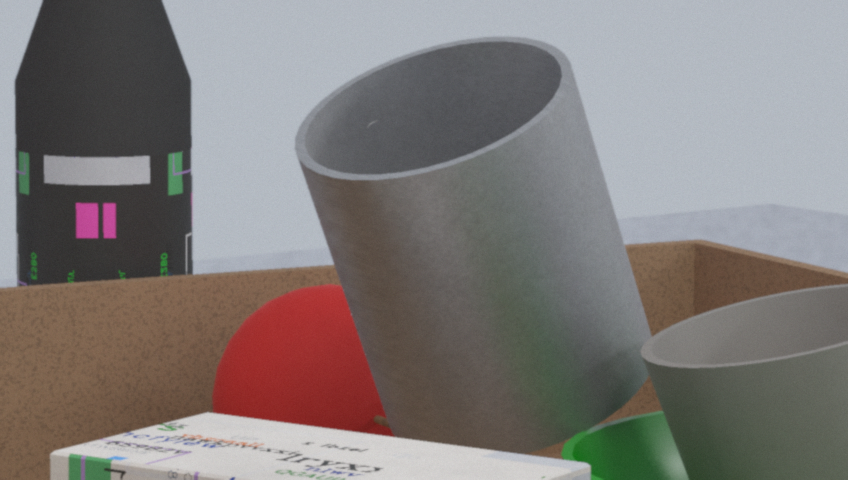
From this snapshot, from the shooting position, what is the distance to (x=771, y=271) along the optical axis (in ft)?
3.851

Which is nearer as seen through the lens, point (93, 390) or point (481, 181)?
point (481, 181)

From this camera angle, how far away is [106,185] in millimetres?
1126

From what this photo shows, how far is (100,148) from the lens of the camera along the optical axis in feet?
3.688

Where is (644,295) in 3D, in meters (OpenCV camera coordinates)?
(0.079, 0.020, 1.211)

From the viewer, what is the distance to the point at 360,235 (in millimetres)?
945

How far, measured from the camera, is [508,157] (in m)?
0.929

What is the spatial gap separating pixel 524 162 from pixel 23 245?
0.882ft

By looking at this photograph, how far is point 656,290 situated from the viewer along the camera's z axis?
3.978 feet

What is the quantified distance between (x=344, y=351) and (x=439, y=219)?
0.140 meters

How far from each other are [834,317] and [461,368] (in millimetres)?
111

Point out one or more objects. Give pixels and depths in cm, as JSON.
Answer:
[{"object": "mug", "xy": [477, 244], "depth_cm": 93.5}]

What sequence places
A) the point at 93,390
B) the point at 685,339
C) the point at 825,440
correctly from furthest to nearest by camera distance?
the point at 93,390, the point at 685,339, the point at 825,440

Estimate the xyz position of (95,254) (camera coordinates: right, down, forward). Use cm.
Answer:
(-11.0, 0.5, 112.9)

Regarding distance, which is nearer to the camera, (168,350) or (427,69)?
(427,69)

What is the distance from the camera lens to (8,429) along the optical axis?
43.46 inches

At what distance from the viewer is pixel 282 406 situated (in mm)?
1059

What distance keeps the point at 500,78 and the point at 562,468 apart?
0.658 ft
